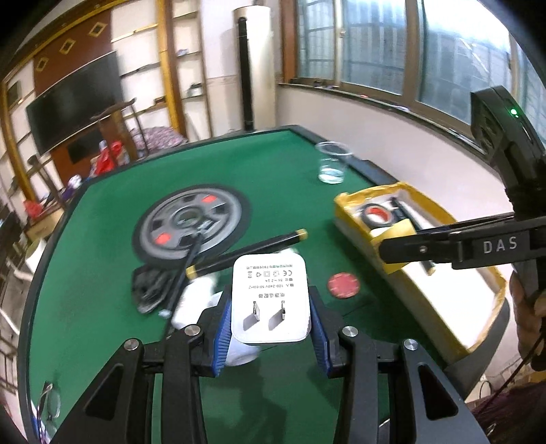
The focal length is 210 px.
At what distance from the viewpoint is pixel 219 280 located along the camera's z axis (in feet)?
0.874

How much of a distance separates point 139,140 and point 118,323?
171.5 cm

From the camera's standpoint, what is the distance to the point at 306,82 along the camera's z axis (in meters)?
1.487

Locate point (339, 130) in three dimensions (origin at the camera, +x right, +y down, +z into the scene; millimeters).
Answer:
(503, -755, 1324)

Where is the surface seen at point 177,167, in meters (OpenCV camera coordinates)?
(-0.260, -0.191, 0.532)

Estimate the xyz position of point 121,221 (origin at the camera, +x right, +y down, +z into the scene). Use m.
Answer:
(-0.320, -0.030, 0.371)

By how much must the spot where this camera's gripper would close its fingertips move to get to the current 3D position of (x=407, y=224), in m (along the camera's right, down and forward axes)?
(0.107, -0.043, 0.006)

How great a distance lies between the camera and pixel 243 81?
1.514 metres

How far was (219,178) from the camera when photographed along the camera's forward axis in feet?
1.523

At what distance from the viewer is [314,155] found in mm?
543

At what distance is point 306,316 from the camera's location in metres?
0.092

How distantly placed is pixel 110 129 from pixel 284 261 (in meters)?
2.210

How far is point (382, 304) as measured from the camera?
227 mm

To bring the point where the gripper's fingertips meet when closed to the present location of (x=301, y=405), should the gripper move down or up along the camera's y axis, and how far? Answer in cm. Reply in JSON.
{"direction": "down", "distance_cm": 13.1}

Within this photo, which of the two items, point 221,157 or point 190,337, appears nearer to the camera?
point 190,337

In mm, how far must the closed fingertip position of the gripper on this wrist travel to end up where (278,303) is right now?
33

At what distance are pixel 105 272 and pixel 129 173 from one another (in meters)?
0.417

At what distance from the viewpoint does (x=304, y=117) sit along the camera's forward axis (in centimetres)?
162.5

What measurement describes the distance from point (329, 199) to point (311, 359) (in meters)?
0.291

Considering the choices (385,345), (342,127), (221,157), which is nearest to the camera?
(385,345)

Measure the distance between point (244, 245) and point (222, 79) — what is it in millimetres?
2248

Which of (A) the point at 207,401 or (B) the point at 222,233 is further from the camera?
(B) the point at 222,233

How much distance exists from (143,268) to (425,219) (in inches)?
18.90

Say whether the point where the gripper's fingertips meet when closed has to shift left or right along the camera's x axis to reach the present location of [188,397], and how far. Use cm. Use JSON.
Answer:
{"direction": "left", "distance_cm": 2.3}

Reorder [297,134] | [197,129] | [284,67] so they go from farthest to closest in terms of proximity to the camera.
[197,129] > [284,67] > [297,134]

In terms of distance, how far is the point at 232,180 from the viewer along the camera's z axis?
17.75 inches

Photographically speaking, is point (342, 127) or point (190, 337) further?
point (342, 127)
